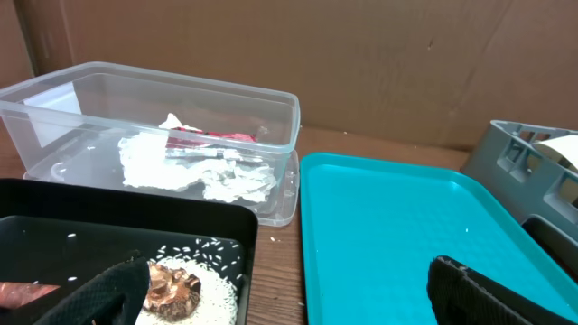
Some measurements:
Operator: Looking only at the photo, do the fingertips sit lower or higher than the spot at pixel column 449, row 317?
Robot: The fingertips are higher in the photo.
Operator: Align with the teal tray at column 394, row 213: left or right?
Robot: Right.
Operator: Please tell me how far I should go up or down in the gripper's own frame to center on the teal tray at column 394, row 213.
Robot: Move 17 cm down.
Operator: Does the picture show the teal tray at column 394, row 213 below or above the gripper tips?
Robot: In the picture, the teal tray at column 394, row 213 is above the gripper tips.
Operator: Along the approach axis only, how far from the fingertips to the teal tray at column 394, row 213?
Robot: Around 26 cm forward.
